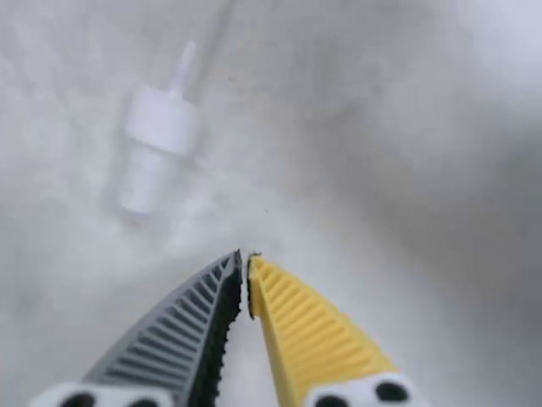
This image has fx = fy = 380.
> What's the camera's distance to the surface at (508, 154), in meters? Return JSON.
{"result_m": 0.144}
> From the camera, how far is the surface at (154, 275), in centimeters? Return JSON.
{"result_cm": 15.0}
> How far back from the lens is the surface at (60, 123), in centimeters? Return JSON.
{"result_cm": 14.3}
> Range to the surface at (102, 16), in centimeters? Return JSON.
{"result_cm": 13.8}
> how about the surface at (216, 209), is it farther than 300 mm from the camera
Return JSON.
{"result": false}
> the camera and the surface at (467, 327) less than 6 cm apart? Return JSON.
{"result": false}
